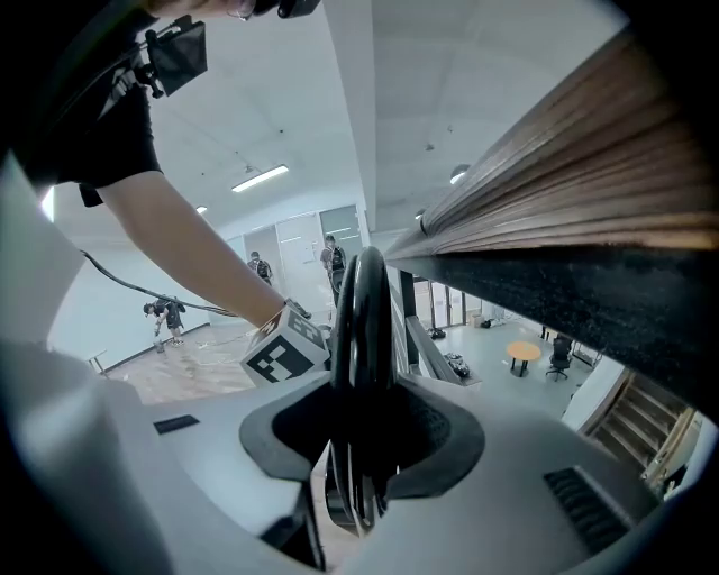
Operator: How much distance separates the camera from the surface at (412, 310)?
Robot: 507 mm.
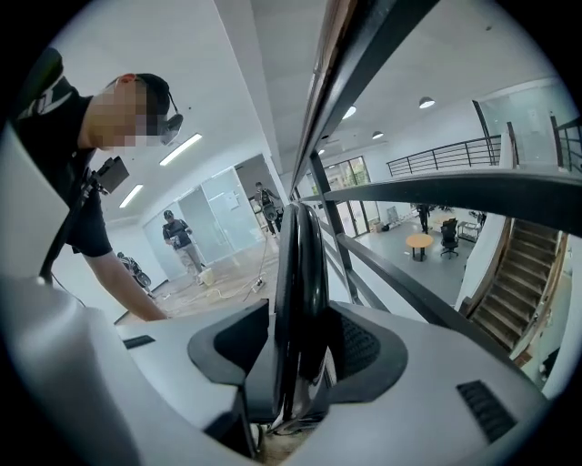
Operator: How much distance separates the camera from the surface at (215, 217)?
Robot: 3814 mm.
